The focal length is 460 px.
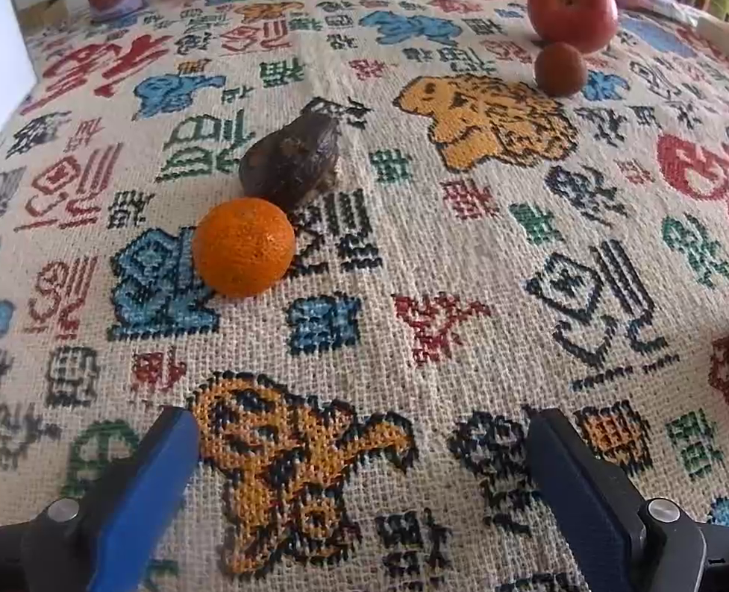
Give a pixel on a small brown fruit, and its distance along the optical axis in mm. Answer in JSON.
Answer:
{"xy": [561, 70], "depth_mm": 217}

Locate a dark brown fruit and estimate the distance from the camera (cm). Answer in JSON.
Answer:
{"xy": [292, 157], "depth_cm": 14.8}

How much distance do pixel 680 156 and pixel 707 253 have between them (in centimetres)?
7.9

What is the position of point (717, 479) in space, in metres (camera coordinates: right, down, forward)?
(0.108, 0.056, 0.102)

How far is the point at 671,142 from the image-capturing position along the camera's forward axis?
21.2cm

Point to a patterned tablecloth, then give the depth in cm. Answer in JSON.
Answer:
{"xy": [365, 320], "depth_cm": 13.7}

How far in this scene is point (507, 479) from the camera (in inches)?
4.29

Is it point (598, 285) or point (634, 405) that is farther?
point (598, 285)

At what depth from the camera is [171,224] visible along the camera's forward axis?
0.546ft

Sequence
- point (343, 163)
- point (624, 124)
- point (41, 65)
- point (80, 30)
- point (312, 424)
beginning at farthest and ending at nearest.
point (80, 30) → point (41, 65) → point (624, 124) → point (343, 163) → point (312, 424)

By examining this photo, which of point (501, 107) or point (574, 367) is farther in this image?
point (501, 107)

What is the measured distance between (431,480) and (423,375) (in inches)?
1.20

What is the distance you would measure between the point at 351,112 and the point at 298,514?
7.11 inches

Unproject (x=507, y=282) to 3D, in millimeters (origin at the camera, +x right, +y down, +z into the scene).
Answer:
(47, -4, 148)

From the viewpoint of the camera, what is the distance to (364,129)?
20.3cm

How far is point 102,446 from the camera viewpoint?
0.11m

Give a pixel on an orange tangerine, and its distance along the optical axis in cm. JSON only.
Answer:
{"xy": [244, 247], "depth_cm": 13.0}

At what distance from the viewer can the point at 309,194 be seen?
0.16m

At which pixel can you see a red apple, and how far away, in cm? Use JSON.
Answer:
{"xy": [572, 4], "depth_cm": 24.3}

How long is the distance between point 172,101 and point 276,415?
198 mm

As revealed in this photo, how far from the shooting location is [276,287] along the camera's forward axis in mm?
148

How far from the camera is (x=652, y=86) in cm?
25.9
